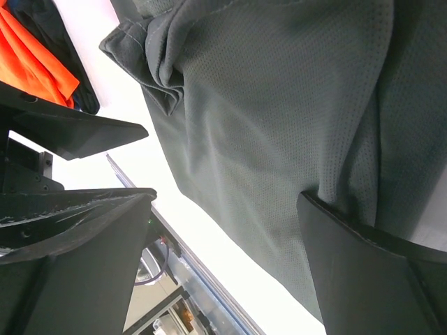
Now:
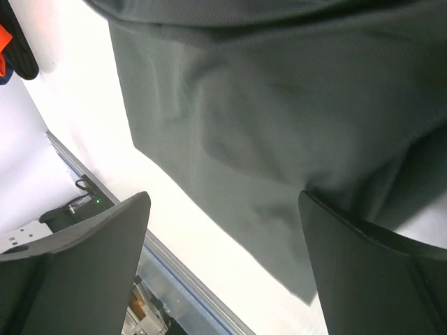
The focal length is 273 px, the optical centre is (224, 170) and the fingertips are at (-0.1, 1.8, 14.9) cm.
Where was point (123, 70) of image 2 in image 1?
[160, 131]
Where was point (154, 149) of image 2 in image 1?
[194, 191]
